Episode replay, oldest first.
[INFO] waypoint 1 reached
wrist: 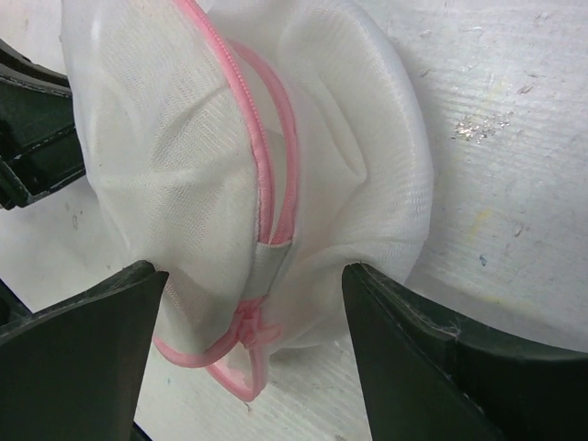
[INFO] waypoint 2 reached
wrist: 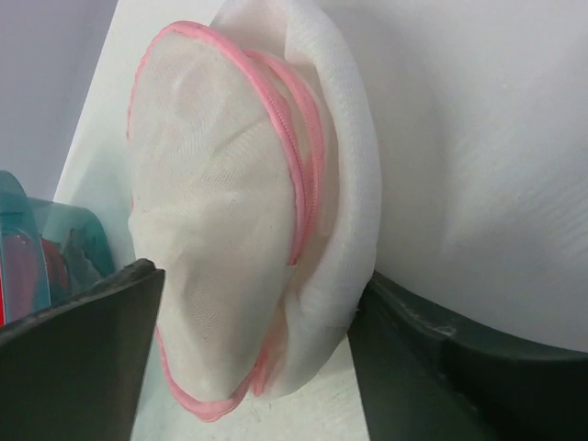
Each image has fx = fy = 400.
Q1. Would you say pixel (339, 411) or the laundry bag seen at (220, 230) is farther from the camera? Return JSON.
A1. {"value": "pixel (339, 411)"}

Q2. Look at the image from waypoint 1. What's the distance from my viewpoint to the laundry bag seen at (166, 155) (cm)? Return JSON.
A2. {"value_cm": 12.0}

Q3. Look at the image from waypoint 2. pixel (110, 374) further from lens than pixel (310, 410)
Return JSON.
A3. {"value": false}

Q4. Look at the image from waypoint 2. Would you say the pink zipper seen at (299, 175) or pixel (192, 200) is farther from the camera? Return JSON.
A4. {"value": "pixel (192, 200)"}

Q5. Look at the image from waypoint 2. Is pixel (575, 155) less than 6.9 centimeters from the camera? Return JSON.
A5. {"value": false}

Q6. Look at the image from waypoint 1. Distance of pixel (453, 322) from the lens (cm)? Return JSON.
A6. {"value_cm": 9.0}

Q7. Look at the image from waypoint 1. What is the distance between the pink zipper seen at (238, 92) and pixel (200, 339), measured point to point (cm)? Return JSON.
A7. {"value_cm": 8.4}

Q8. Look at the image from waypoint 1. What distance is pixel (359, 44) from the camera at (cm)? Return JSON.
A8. {"value_cm": 14.6}

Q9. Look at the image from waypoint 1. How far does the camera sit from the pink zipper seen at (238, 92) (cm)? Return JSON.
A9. {"value_cm": 10.9}

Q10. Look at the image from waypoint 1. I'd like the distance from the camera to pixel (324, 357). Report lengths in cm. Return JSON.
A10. {"value_cm": 19.8}

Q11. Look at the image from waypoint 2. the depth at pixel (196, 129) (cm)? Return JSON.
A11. {"value_cm": 14.2}

